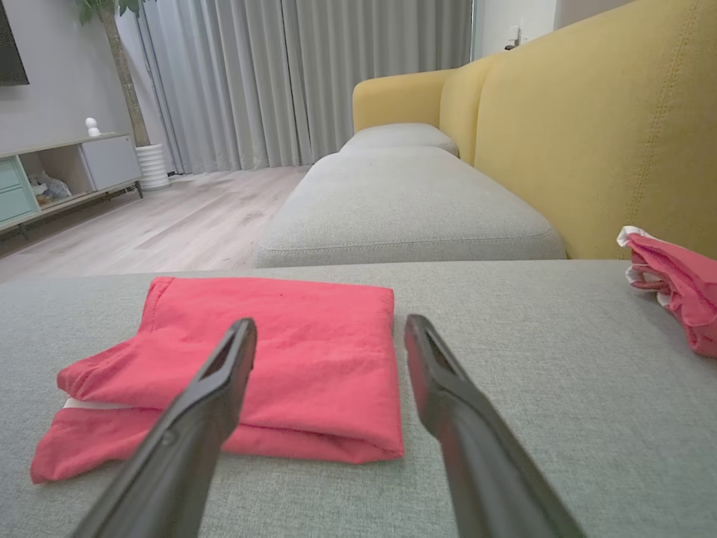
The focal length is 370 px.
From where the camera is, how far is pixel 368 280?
0.399 metres

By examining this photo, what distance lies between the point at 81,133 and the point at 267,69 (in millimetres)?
1651

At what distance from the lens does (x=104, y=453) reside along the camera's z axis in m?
0.184

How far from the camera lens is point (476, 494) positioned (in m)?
0.062

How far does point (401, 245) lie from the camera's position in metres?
0.632

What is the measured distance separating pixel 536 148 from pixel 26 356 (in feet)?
3.116

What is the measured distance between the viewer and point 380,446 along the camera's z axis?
188mm

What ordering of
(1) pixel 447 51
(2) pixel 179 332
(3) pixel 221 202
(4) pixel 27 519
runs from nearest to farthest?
(4) pixel 27 519
(2) pixel 179 332
(3) pixel 221 202
(1) pixel 447 51

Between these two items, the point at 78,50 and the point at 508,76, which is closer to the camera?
the point at 508,76

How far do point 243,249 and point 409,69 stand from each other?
8.282ft

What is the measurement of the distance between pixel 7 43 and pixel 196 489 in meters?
3.157

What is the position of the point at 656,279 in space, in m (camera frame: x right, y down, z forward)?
(0.257, 0.009, 0.334)

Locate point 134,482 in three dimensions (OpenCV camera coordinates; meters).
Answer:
(-0.038, 0.036, 0.056)

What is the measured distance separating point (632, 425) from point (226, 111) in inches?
155.74

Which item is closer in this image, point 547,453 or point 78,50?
point 547,453

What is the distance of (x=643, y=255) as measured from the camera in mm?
316

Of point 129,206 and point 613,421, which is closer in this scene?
point 613,421

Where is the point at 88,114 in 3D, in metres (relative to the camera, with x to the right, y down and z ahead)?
(-2.071, -1.194, 2.709)

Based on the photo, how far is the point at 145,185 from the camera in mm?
3043

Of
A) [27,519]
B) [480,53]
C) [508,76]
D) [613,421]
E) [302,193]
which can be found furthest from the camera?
[480,53]

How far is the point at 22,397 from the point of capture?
0.794 feet

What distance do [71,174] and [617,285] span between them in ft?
9.724

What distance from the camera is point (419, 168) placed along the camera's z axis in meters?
1.050
